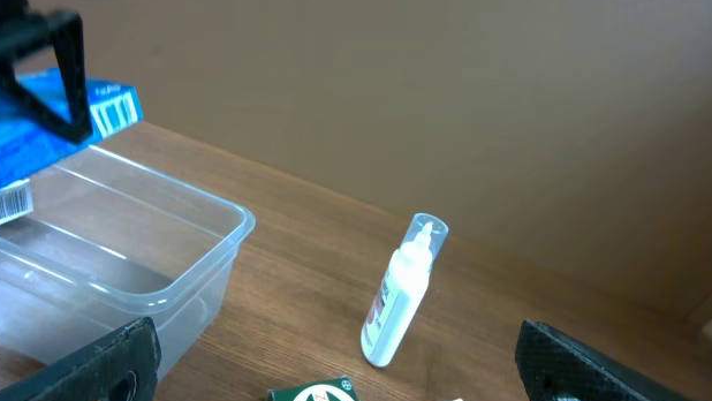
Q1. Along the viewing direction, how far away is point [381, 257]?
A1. 0.50 m.

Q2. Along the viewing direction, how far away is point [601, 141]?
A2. 0.53 m.

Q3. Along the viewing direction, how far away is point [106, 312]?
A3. 0.20 m.

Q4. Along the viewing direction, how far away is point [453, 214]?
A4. 0.62 m.

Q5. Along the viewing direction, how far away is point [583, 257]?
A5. 0.61 m.

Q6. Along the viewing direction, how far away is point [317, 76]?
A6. 0.56 m.

